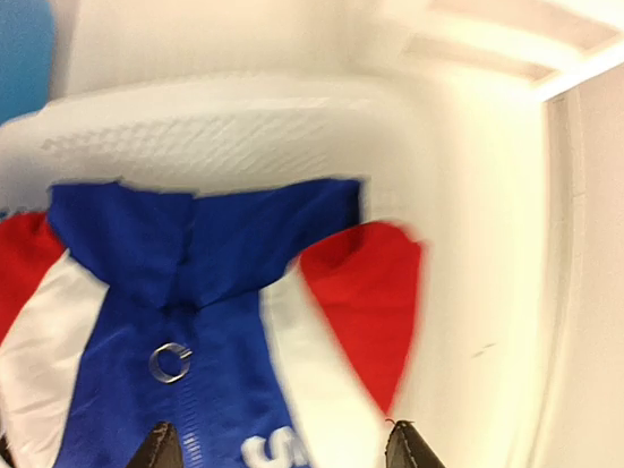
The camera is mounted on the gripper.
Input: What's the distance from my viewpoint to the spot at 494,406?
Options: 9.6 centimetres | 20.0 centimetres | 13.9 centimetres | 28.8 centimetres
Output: 28.8 centimetres
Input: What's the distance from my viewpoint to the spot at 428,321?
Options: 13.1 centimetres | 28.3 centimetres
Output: 28.3 centimetres
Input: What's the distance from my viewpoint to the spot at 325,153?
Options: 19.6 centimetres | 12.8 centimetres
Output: 19.6 centimetres
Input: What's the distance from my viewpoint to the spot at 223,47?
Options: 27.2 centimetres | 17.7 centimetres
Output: 27.2 centimetres
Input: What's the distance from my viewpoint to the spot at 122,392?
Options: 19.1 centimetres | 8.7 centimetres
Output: 19.1 centimetres
